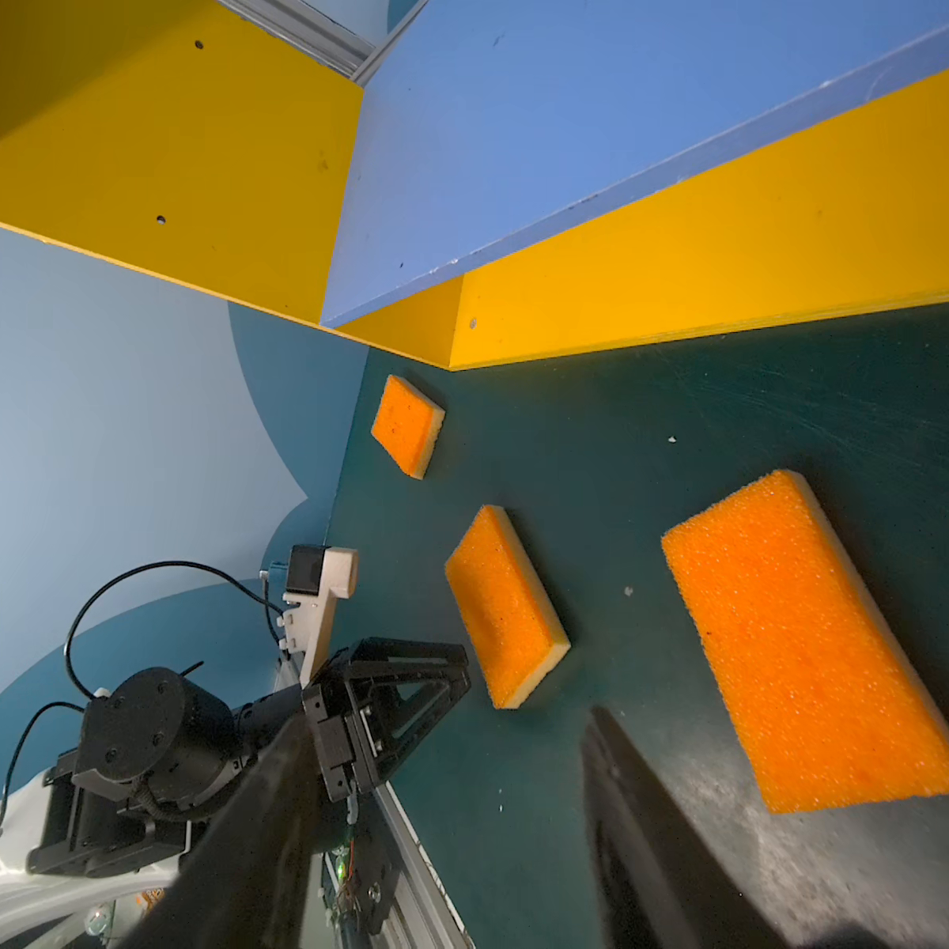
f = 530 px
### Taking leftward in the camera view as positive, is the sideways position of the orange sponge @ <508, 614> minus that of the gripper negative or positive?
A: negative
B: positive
A

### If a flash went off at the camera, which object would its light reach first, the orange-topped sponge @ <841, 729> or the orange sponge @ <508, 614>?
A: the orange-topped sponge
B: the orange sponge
A

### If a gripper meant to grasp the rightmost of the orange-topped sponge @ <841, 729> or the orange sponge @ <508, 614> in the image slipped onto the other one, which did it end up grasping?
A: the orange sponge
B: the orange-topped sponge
A

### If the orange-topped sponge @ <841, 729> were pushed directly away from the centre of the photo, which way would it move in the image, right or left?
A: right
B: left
A

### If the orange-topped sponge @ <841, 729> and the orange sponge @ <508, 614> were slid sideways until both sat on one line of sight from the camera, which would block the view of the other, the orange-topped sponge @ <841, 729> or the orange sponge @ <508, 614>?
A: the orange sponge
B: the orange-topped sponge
B

